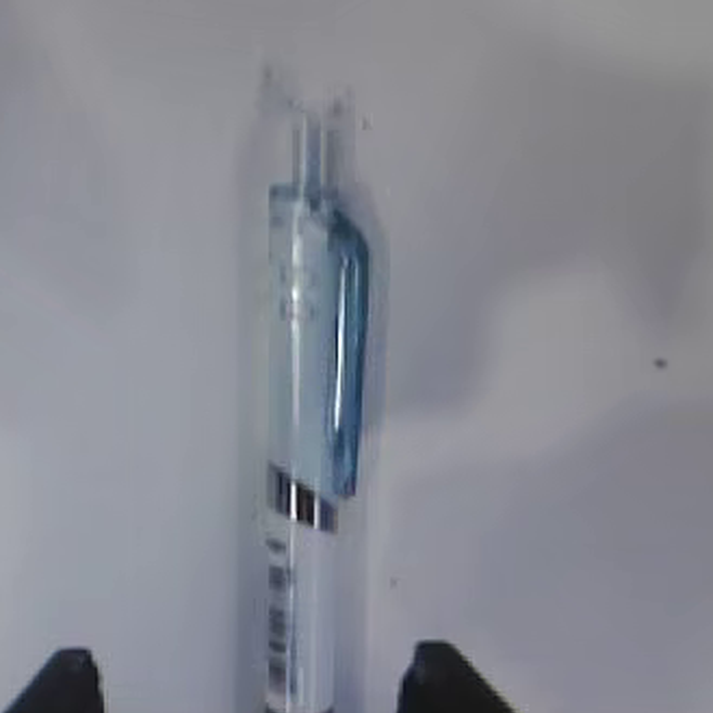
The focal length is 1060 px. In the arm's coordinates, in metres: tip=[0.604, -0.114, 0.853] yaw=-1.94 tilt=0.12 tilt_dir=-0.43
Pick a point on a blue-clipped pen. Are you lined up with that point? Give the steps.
Blue-clipped pen: at (304, 538)
Spot straight below the gripper: (235, 496)
Offset right in the picture ≈ 0.011 m
Offset up in the picture ≈ -0.006 m
Picture right, in the arm's axes = (cos(yaw), sin(yaw)) = (cos(-1.94), sin(-1.94)) = (-0.361, -0.933)
Picture up, in the arm's axes = (-sin(yaw), cos(yaw)) = (0.933, -0.361)
Move = offset right * picture right + offset up * picture up = 0.011 * (-0.361, -0.933) + (-0.006) * (0.933, -0.361) = (-0.010, -0.008) m
New position = tip + move = (0.604, -0.114) + (-0.010, -0.008) = (0.594, -0.122) m
Distance to move = sqrt((-0.010)^2 + (-0.008)^2) = 0.013 m
Lined up (within 0.02 m)? 0.013 < 0.02, so yes
